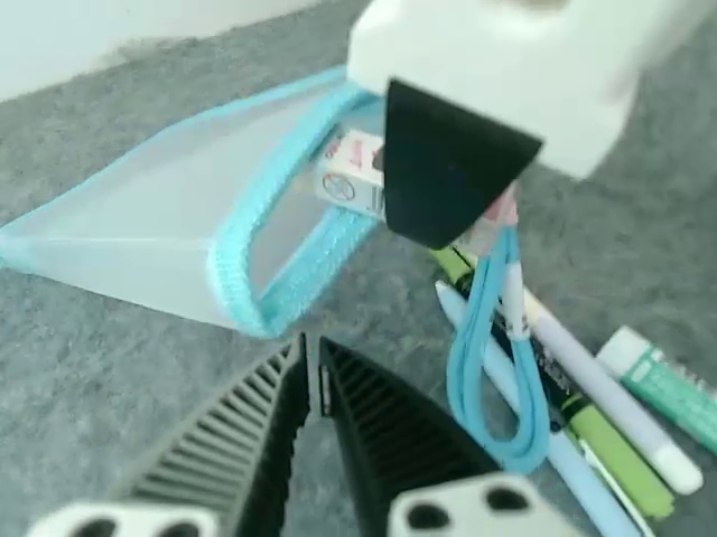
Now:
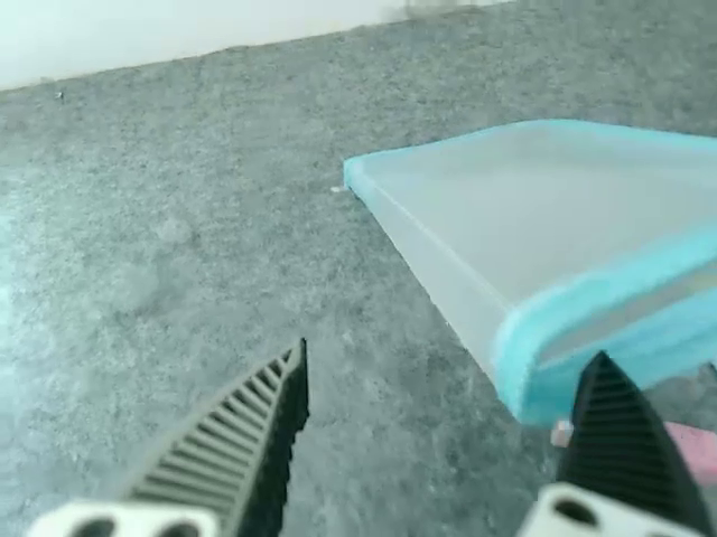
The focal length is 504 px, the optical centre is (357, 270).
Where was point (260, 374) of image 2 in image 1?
on the gripper
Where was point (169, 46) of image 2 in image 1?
out of view
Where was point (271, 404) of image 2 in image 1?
on the gripper
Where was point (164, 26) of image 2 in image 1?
out of view
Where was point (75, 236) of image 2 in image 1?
out of view
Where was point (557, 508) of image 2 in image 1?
on the gripper
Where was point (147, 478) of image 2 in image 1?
on the gripper
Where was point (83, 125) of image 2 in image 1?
out of view
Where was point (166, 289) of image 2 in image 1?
out of view
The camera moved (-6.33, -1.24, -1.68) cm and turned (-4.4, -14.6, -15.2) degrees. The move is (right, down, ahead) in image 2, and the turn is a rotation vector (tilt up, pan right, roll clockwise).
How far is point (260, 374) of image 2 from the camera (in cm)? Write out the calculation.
Match in image 1: it moves with the camera, so can't triangulate
Depth ~ 10.9 cm
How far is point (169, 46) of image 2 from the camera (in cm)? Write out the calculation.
Match in image 1: out of view, so can't triangulate
Depth ~ 43.1 cm
